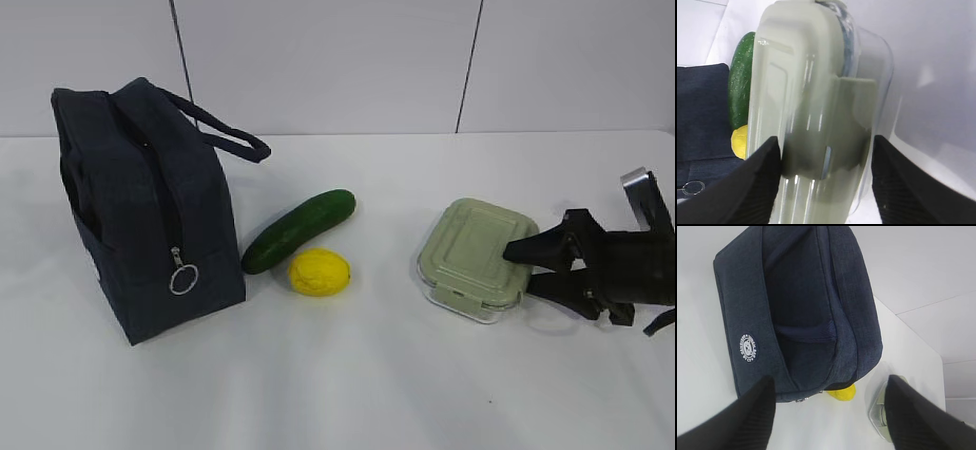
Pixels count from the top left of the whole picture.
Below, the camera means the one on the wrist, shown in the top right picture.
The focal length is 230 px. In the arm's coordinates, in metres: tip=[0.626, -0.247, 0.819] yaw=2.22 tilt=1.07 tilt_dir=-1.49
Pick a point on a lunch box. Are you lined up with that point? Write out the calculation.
Lunch box: at (812, 116)
Spot straight below the gripper: (825, 151)
Gap right in the picture ≈ 0.020 m, ignoring height (the point only appears left of the landing spot because of the viewpoint)
Gap up in the picture ≈ 0.018 m
Picture right, in the arm's axes = (cos(yaw), sin(yaw)) = (cos(2.22), sin(2.22)) = (-0.605, 0.797)
Picture up, in the arm's axes = (-sin(yaw), cos(yaw)) = (-0.797, -0.605)
Move = gap right × picture right + gap up × picture up = 0.020 × (-0.605, 0.797) + 0.018 × (-0.797, -0.605) = (-0.026, 0.005) m
Target = tip + move = (0.626, -0.247) + (-0.026, 0.005) = (0.600, -0.242) m
Length of the move = √((-0.026)² + 0.005²) = 0.026 m
Lined up (within 0.02 m)? 0.026 ≥ 0.02, so no
